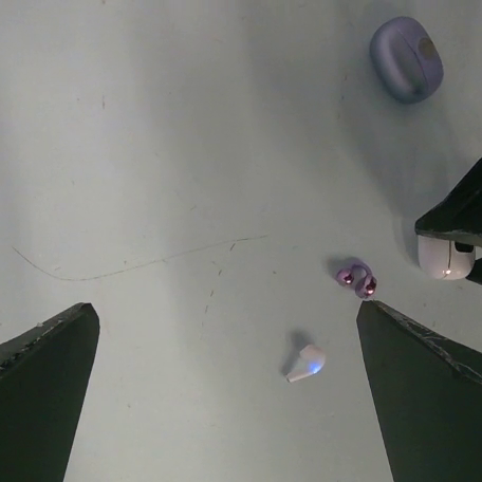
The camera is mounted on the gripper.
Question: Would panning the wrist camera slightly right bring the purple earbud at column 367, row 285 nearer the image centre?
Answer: Yes

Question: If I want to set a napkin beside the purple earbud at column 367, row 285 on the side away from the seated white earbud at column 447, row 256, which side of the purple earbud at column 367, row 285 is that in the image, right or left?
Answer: Left

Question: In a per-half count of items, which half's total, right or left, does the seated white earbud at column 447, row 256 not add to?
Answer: Left

